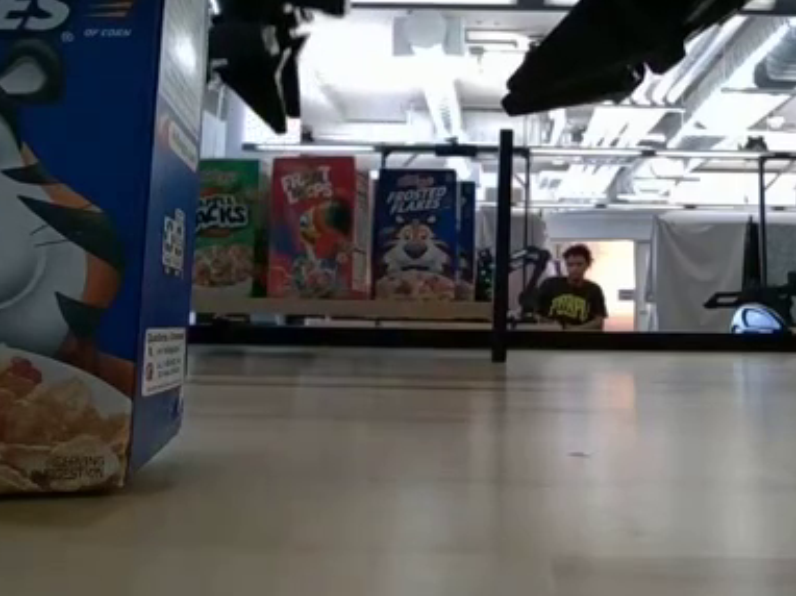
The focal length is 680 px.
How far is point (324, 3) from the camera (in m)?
0.539
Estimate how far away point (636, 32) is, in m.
0.338
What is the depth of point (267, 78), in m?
0.544
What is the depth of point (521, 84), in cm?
35.4
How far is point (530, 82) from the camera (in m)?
0.354
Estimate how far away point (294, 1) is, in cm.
53.7
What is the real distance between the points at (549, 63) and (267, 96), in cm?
29.8
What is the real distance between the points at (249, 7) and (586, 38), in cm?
31.6
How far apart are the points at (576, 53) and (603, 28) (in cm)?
1.9
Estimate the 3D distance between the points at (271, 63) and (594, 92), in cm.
26.3
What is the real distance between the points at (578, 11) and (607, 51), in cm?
2.5
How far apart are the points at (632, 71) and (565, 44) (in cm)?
11.2
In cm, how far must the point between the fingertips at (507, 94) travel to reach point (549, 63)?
3.7
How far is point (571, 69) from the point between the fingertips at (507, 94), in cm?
4.5
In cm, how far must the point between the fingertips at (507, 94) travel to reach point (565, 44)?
4.7
